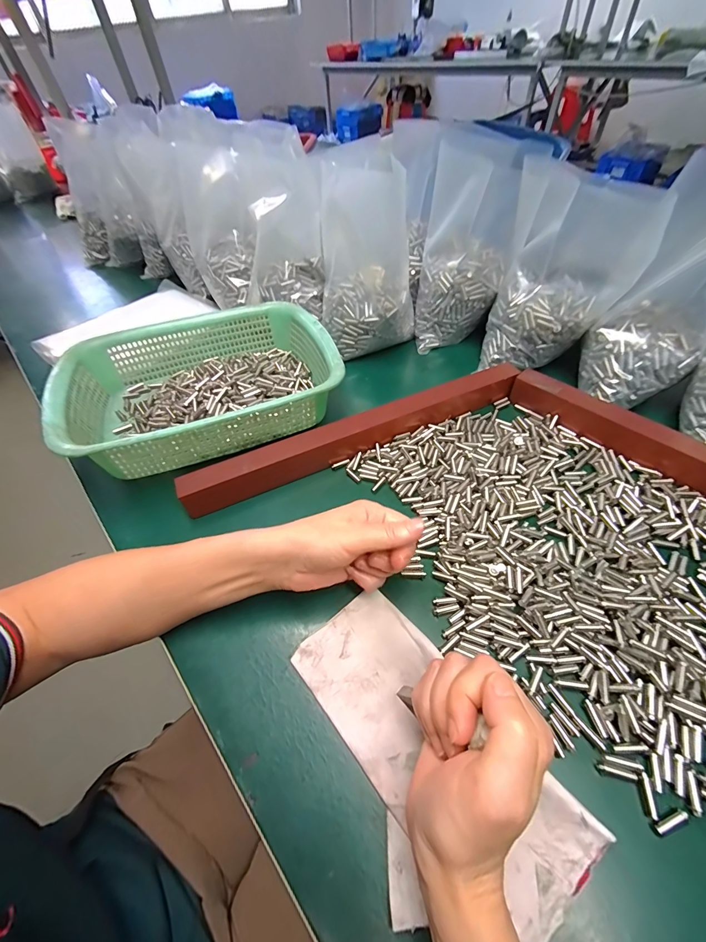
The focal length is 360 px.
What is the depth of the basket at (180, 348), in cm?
42.9
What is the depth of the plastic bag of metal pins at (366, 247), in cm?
47.5
